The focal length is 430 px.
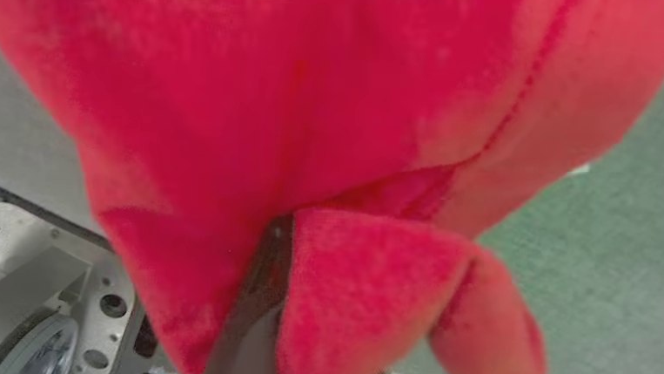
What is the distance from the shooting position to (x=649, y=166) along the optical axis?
104 mm

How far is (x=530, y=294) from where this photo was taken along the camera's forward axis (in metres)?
0.12

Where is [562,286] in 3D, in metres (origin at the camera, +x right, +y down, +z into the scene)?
(0.060, 0.026, 0.121)

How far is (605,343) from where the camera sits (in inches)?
4.94

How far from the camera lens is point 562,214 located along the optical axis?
114 millimetres

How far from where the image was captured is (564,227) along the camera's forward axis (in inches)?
4.53

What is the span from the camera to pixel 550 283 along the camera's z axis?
0.12 m

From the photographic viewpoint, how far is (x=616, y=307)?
120 mm

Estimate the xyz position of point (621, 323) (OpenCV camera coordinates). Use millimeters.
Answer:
(75, 35, 122)

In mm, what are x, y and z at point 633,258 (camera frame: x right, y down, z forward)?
(74, 17, 114)

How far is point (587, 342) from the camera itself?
0.415 ft

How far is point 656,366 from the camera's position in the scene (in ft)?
0.41
